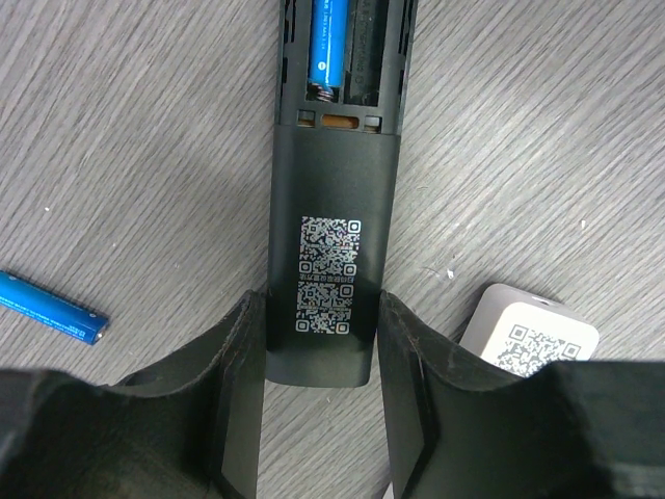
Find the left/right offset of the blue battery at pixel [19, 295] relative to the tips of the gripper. Left 4.2 in
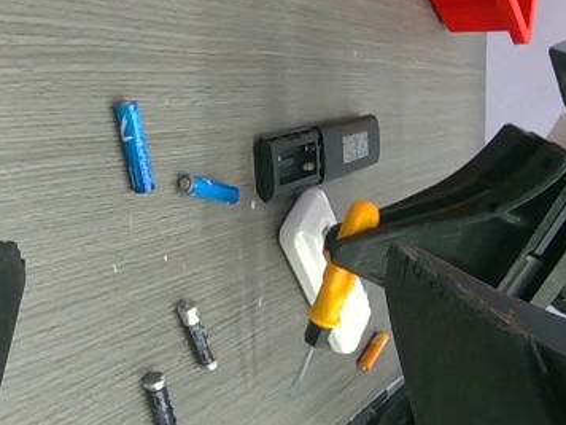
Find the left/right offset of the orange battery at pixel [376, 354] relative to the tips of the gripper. Right 5.3 in
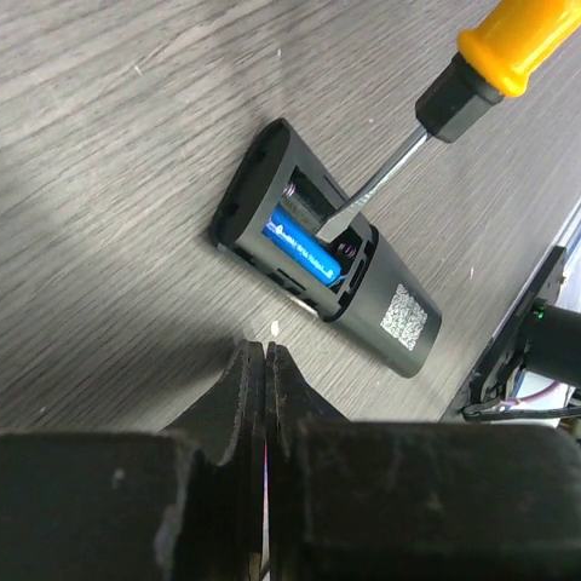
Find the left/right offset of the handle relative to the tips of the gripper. Right 2.1 in
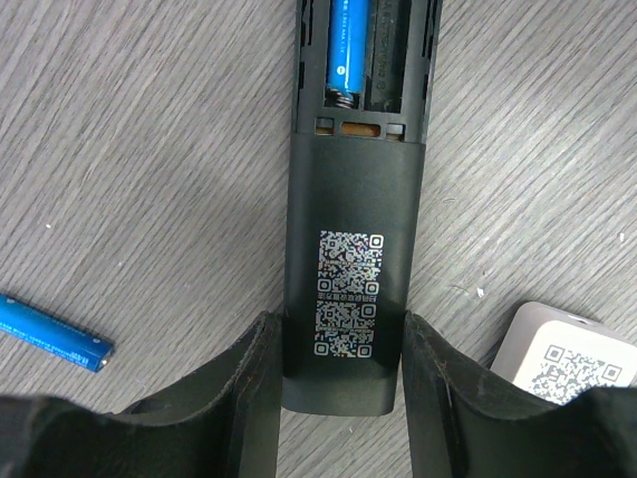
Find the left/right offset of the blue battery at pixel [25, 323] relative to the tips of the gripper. Left 4.1 in
